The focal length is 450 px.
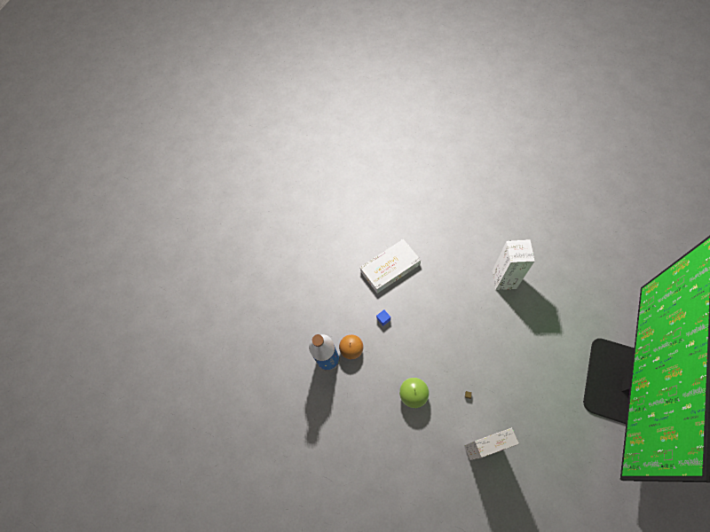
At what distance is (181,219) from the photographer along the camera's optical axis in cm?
160.6

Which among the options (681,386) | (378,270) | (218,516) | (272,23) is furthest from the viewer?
(272,23)

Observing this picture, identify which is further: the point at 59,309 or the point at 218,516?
the point at 59,309

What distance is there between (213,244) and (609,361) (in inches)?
50.91

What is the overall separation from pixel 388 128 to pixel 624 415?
1.22 metres

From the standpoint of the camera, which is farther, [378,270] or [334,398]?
[378,270]

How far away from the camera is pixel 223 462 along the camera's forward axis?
4.098 feet

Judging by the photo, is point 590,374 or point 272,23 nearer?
point 590,374

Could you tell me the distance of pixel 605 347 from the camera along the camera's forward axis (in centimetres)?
129.6

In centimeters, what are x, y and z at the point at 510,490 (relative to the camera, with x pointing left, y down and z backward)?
(-40.6, 58.6, -116.8)

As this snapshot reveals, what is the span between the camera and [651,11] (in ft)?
6.16

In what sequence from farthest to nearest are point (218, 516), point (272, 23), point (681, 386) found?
point (272, 23)
point (218, 516)
point (681, 386)

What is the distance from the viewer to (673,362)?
100.7cm

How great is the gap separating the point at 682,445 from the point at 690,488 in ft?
1.28

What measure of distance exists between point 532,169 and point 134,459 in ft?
5.14

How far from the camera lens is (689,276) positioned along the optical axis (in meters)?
1.05

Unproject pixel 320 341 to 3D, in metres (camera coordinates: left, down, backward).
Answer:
(0.088, 0.195, -1.152)

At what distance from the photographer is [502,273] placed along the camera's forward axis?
1.31m

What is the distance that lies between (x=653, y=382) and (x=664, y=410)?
9.3 centimetres

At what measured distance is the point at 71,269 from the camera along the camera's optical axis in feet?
5.09

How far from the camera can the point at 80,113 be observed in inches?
73.65

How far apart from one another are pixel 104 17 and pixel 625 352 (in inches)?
101.37

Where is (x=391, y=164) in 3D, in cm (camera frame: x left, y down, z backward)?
(-13.5, -37.2, -164.1)
